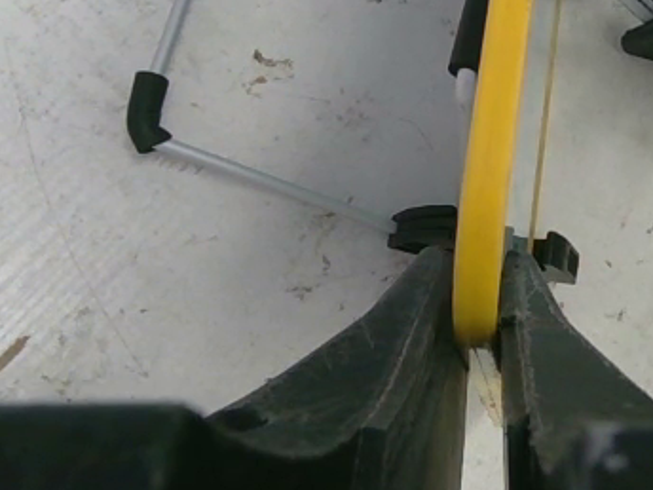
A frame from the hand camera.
What distance separates the spot at pixel [350, 175] from the camera? Give it in m. 0.314
depth from camera for the spot at pixel [224, 204]
Give it in m. 0.298
what's the real distance the spot at pixel [629, 209] to the spot at pixel [35, 69]
Give it in m. 0.240
The spot at pixel [629, 209] or the spot at pixel [183, 116]: which one is nearer the camera? spot at pixel [183, 116]
Q: distance between the spot at pixel [166, 76] and the spot at pixel [183, 116]? Give it in m. 0.015
